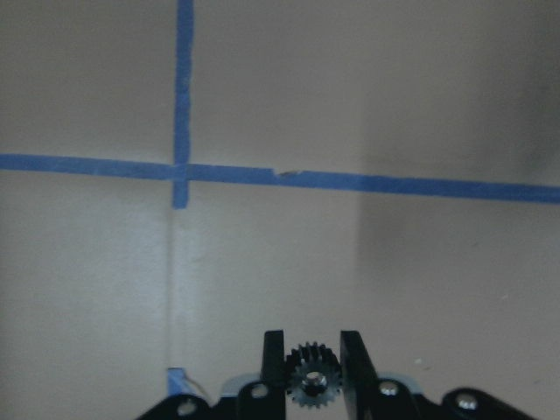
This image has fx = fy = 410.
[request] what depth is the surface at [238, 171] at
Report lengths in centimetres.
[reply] 24.0
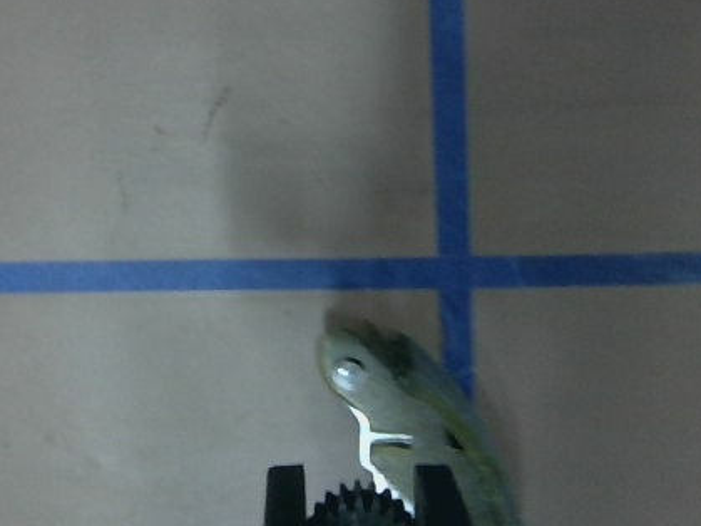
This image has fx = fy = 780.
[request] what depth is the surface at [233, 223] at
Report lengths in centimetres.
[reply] 23.6
